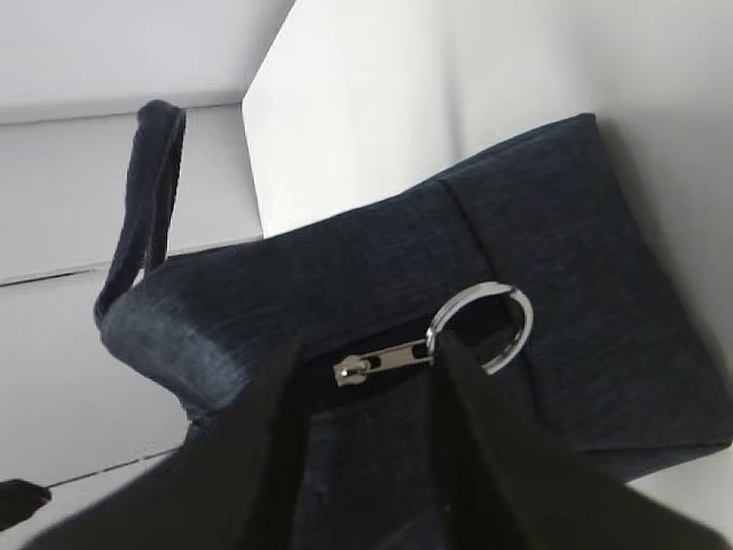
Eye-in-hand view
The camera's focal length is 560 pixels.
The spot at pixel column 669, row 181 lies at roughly 20.2 centimeters from the camera.
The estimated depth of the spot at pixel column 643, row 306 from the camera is 18.9 centimeters.
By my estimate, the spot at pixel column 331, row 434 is 14.0 centimeters from the camera.
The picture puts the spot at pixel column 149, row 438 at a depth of 83.3 centimeters.
